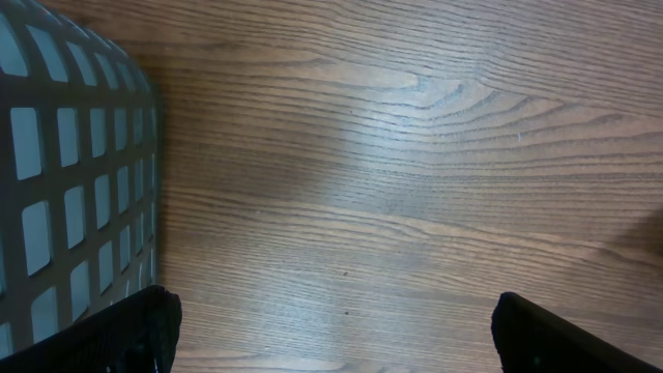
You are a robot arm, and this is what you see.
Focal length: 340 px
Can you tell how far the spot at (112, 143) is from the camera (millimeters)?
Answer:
Depth: 182 millimeters.
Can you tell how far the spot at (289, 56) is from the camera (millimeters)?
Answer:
Depth: 267 millimeters.
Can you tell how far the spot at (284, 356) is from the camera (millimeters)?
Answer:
Depth: 336 millimeters.
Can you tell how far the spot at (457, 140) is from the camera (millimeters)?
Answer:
Depth: 289 millimeters.
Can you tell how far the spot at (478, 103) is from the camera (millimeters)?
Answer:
Depth: 282 millimeters.
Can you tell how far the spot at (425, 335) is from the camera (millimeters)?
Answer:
Depth: 336 millimeters.
